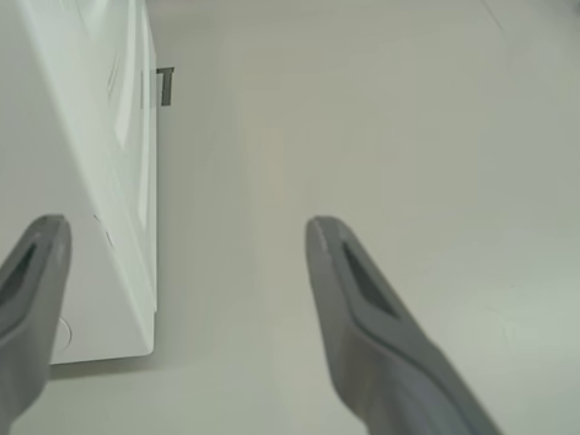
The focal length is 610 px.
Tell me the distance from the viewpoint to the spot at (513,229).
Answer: 57.5 cm
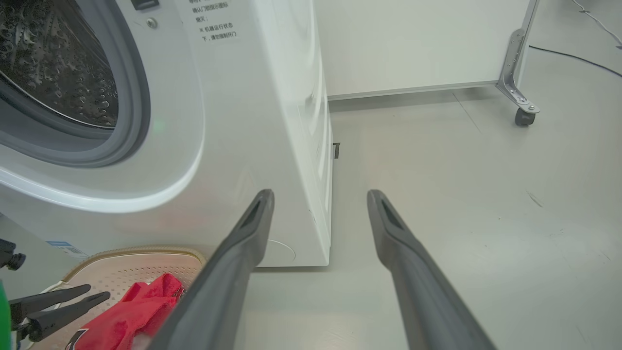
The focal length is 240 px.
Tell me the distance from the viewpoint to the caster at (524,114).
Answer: 63.2 cm
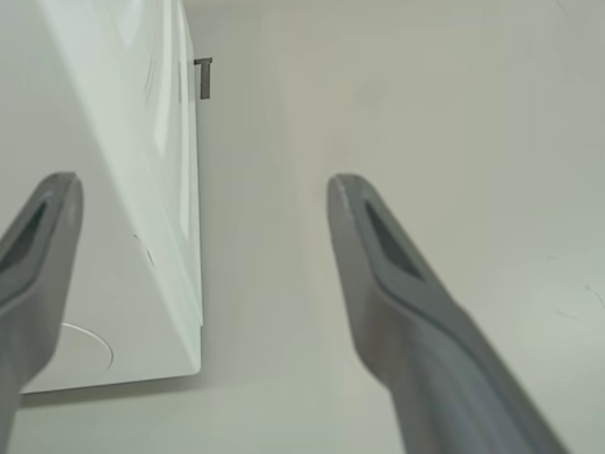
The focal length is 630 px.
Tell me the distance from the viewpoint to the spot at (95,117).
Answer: 26.3 cm
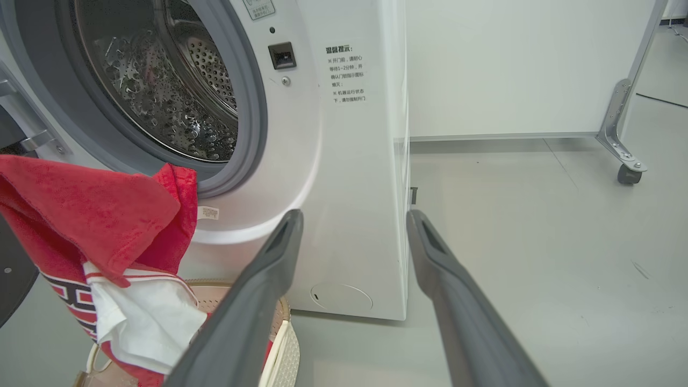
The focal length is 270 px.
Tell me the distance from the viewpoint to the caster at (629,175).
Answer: 61.7 cm
